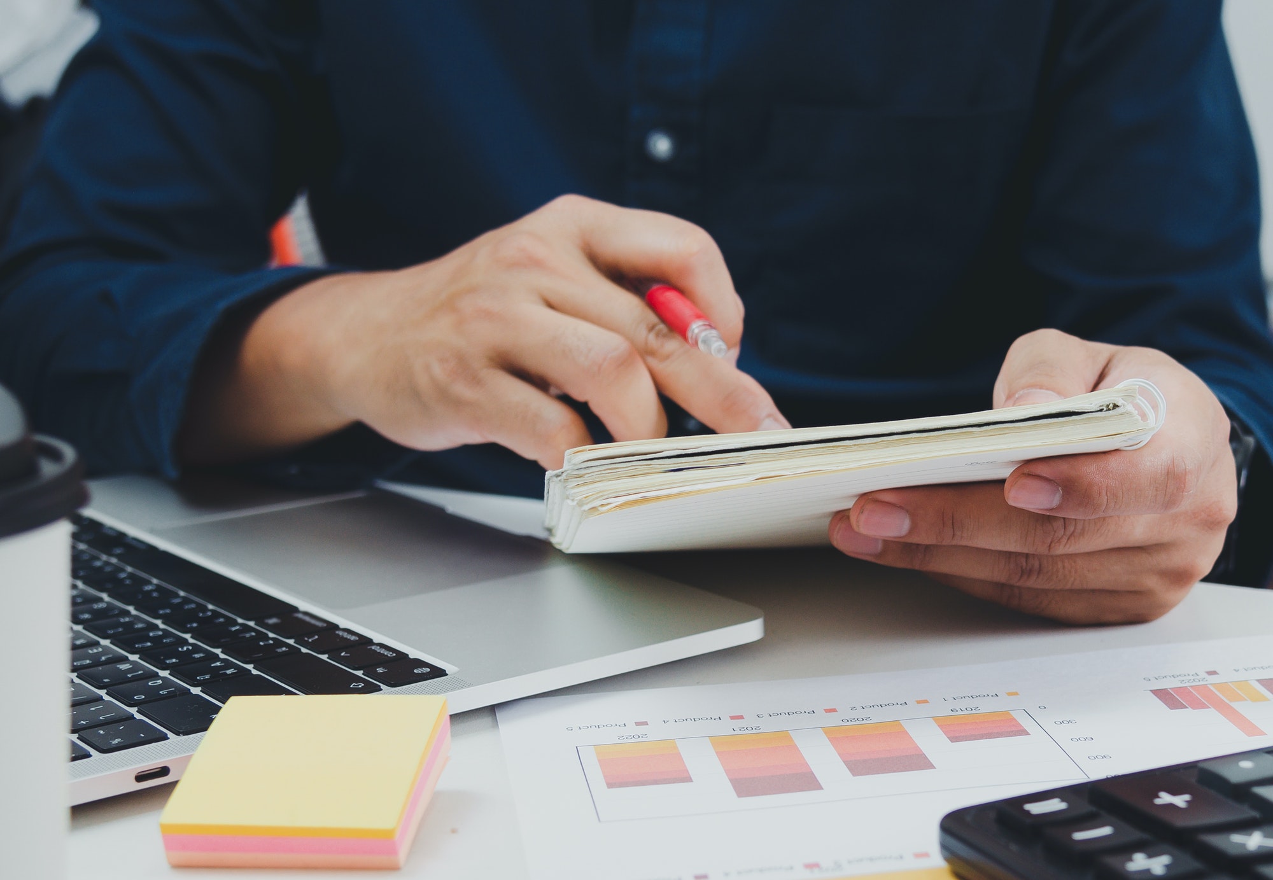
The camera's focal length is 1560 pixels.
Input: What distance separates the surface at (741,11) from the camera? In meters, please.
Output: 0.761
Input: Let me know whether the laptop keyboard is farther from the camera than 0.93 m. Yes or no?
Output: No
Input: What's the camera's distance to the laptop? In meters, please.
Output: 0.514
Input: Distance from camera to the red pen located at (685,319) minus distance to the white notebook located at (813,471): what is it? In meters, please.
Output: 0.097
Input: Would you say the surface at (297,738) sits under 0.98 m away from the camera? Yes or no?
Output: Yes
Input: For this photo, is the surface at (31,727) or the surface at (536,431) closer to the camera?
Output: surface at (31,727)
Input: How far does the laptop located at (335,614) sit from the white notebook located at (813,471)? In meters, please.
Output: 0.172
